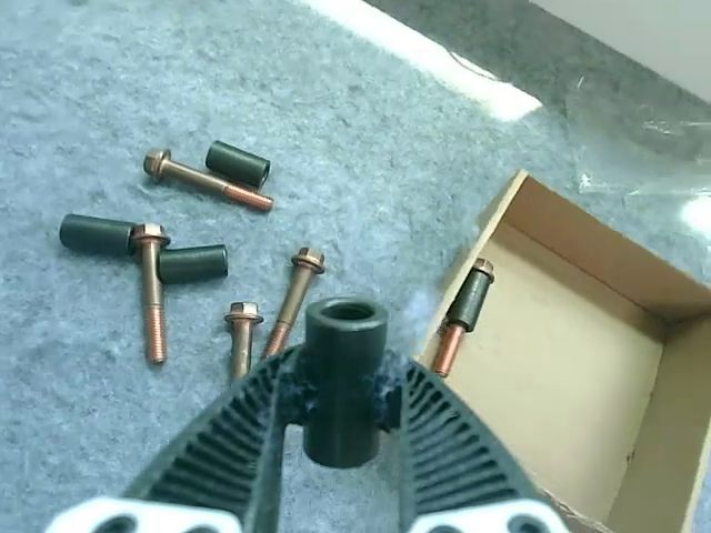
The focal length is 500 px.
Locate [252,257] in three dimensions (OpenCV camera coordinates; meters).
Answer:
(-0.067, -0.006, 0.290)

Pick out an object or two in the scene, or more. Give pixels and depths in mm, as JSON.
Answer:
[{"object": "sleeve", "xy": [346, 334], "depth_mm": 103}]

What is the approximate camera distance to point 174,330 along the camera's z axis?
26.6 centimetres

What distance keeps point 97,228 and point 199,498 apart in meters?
0.22

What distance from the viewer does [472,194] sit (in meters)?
0.34

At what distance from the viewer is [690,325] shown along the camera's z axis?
0.31 metres

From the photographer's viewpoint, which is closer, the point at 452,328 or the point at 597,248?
the point at 452,328

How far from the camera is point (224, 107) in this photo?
323 mm

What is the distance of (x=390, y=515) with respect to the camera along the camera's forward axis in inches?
10.01

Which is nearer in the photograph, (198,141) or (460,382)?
(460,382)

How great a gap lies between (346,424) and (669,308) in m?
0.29

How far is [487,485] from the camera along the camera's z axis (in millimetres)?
82

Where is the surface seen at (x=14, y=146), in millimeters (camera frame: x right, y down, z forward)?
(-201, -69, 284)

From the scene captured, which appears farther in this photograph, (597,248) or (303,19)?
(303,19)

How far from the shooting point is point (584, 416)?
0.29m

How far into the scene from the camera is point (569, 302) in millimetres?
322

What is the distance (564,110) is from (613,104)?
4.6cm

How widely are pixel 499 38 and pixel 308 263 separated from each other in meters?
0.26
